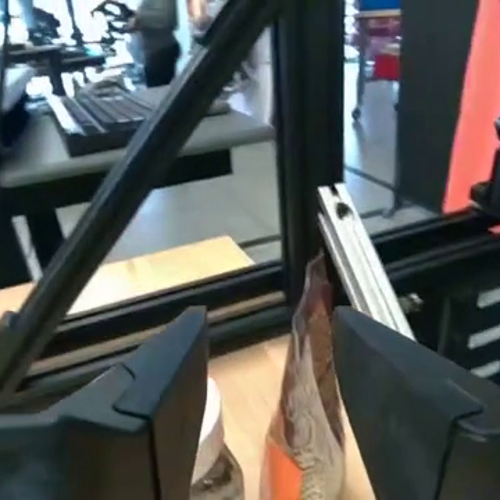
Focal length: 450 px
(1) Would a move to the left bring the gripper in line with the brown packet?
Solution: no
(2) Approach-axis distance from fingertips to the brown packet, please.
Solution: 1.4 cm
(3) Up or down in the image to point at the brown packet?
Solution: down
